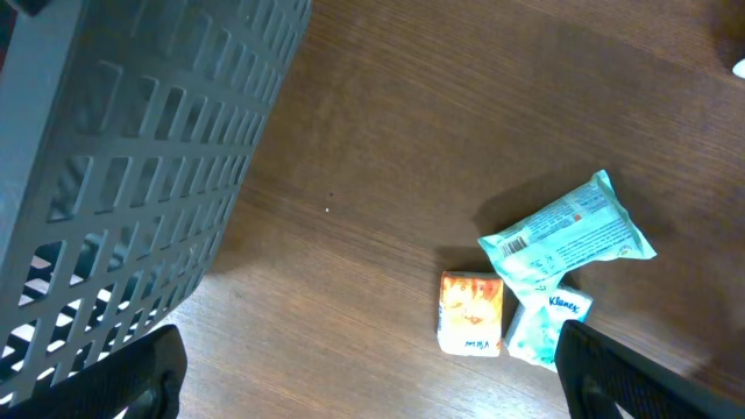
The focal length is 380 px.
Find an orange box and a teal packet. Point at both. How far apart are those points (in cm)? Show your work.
Orange box: at (469, 326), depth ≈ 34.7 cm
Teal packet: at (580, 232), depth ≈ 32.0 cm
Gap in the image plane ≈ 12.4 cm
Depth gap = 34.7 - 32.0 = 2.7 cm
Total distance = √(gap in the image plane² + depth gap²) = √(12.4² + 2.7²) = 12.7 cm
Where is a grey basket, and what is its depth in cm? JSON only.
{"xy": [141, 79], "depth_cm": 16.1}
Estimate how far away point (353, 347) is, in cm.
38.6
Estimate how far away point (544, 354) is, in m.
0.340
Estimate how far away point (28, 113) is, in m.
0.114
